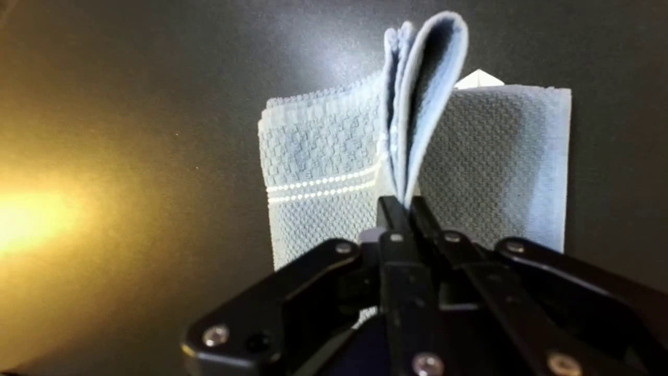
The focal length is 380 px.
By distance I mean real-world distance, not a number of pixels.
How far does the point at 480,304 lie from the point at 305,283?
0.045m

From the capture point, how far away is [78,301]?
1.462 feet

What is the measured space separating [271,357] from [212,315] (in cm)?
1.8

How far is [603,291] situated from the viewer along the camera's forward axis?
10.0cm

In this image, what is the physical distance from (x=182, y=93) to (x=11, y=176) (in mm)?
274

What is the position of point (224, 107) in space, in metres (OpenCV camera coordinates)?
(-0.104, -0.076, 0.356)

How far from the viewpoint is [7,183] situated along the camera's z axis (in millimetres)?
468

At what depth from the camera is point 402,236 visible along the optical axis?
12.9 centimetres

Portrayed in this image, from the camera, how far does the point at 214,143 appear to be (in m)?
0.363

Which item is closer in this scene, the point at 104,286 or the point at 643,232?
the point at 643,232

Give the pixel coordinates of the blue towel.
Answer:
[409,133]

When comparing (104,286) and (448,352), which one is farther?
(104,286)

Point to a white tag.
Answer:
(479, 80)

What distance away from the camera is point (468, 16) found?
0.921ft

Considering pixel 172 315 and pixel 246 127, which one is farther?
pixel 172 315

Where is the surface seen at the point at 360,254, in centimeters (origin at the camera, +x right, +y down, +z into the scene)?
(0.8, 2.1, 12.1)

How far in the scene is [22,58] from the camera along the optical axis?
440 millimetres

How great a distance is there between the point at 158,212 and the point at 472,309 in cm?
36.8

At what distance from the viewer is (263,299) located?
0.319 ft
